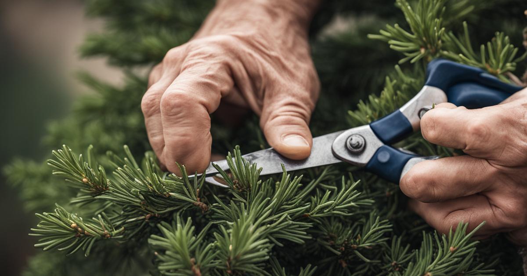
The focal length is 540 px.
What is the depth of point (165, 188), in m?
0.270
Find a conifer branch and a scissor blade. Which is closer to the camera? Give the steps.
Conifer branch: pixel (73, 231), depth ≈ 26.6 cm
Scissor blade: pixel (276, 160), depth ≈ 30.3 cm
Compare the depths: 26.6 < 30.3
Answer: conifer branch
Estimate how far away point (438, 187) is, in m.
0.276
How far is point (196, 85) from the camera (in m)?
0.296
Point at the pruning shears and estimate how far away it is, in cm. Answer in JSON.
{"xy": [389, 127], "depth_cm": 30.5}
